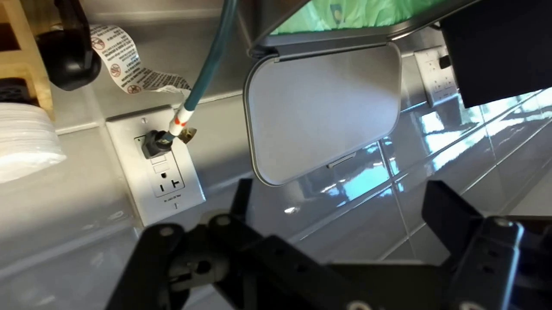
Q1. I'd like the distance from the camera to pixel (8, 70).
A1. 18.1 centimetres.

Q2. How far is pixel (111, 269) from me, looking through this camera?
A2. 30.5 centimetres.

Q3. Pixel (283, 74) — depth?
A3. 26.5 centimetres.

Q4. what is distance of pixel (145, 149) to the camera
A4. 31.0 centimetres.

